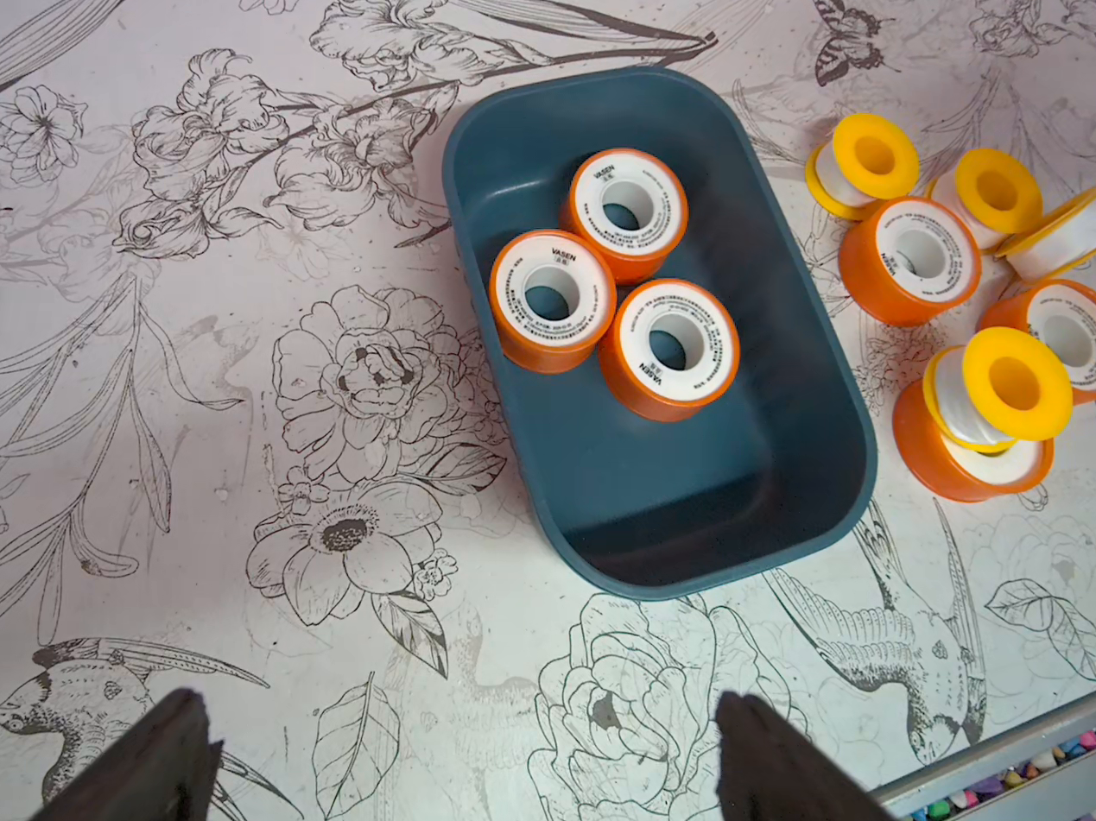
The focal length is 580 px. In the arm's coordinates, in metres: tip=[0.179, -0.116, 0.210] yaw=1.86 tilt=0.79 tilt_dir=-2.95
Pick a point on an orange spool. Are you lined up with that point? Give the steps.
Orange spool: pixel (1023, 465)
Where the gripper would land if it went straight down: (427, 640)
Error right in the picture ~ 0.318 m
Error up in the picture ~ 0.082 m
Picture right, in the arm's axes = (cos(yaw), sin(yaw)) = (cos(1.86), sin(1.86)) = (-0.285, 0.958)
Picture up, in the arm's axes = (-sin(yaw), cos(yaw)) = (-0.958, -0.285)
Move = error right * picture right + error up * picture up = 0.318 * (-0.285, 0.958) + 0.082 * (-0.958, -0.285) = (-0.169, 0.281) m
New position = tip + move = (0.179, -0.116) + (-0.169, 0.281) = (0.010, 0.165) m
Length of the move = sqrt((-0.169)**2 + 0.281**2) = 0.328 m
Lined up (within 0.02 m)? 0.328 >= 0.02, so no
